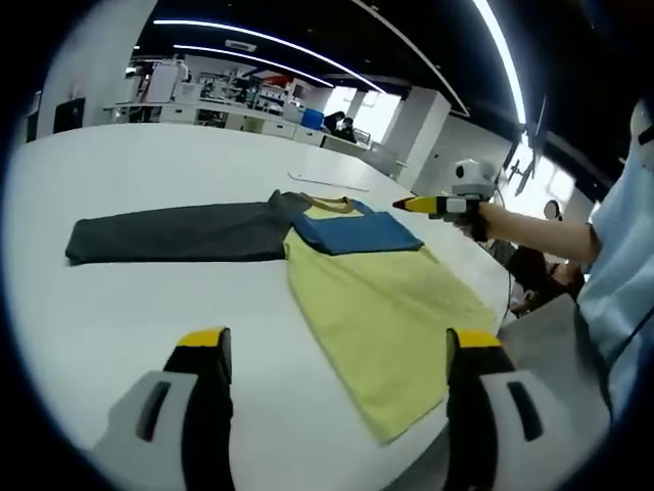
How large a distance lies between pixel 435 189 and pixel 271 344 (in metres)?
5.277

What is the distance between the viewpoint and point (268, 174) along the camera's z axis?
19.80 inches

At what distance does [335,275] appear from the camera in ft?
0.912

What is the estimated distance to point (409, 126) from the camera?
3992mm

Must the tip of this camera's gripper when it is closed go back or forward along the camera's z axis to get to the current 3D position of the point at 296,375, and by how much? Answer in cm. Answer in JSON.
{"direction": "forward", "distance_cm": 2.5}

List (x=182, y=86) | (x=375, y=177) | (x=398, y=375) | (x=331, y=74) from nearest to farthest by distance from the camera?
(x=398, y=375)
(x=375, y=177)
(x=182, y=86)
(x=331, y=74)

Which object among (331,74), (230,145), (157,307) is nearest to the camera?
(157,307)

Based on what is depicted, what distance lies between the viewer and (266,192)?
1.344 feet

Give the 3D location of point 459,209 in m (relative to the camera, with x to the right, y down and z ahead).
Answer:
(0.193, -0.049, 0.298)

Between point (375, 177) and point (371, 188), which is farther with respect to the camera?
point (375, 177)

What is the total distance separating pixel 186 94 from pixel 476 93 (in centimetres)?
458.6

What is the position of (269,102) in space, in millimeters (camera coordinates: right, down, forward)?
(-1893, -3850, 4945)

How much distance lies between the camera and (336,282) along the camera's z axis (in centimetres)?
26.7

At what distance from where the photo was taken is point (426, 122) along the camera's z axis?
3.730m

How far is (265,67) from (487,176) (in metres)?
6.847

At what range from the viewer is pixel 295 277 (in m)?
0.245

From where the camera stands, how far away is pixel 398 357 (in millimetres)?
199

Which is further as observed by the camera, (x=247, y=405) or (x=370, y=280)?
(x=370, y=280)

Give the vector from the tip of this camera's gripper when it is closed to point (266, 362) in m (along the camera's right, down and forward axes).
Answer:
(-0.055, 0.049, 0.024)

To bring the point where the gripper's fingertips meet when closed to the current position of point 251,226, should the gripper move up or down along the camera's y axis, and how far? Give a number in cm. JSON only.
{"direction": "up", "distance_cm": 7.0}

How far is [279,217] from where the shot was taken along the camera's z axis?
34.3cm

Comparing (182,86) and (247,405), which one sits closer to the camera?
(247,405)

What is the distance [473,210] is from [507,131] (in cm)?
511.4

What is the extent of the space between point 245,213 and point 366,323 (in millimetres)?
241

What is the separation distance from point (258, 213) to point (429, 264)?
34.8 centimetres

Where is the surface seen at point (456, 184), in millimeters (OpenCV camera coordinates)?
(218, -102, 342)

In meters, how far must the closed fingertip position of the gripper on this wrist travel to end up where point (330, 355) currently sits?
0.077
